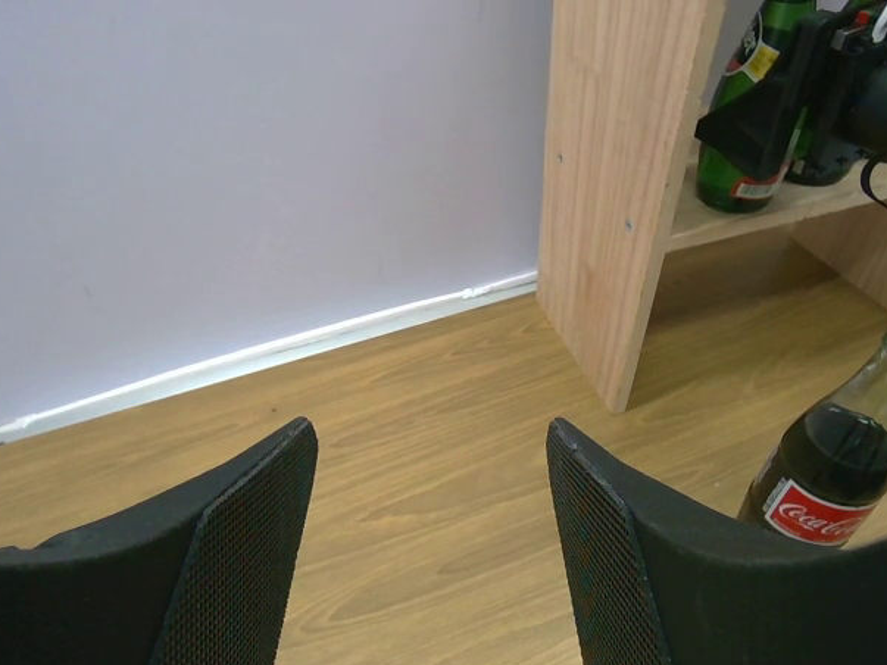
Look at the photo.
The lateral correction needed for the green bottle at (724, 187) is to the right.
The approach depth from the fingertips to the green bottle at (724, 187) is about 12.3 inches.
